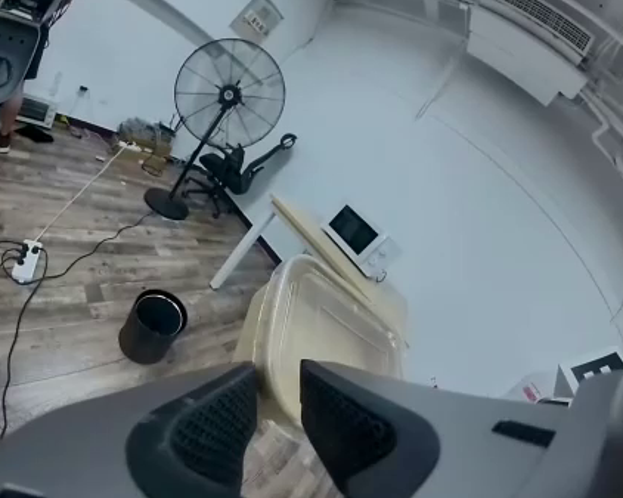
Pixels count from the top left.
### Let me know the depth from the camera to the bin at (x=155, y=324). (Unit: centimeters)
About 88 cm

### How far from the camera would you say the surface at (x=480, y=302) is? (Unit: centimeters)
About 175 cm

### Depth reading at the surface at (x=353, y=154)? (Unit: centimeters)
About 223 cm

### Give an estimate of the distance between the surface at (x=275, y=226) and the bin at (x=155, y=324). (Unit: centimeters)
About 182 cm

